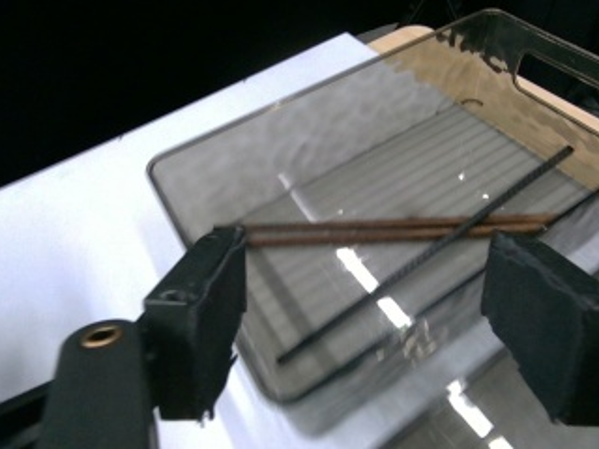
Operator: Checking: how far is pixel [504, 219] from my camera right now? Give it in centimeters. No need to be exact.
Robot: 26 cm
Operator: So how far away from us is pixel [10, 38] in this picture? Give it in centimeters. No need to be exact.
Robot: 95 cm
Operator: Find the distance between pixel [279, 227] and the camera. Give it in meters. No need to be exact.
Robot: 0.28 m
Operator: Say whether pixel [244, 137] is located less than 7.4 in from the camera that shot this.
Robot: no
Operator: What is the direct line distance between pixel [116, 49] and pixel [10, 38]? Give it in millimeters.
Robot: 220 mm
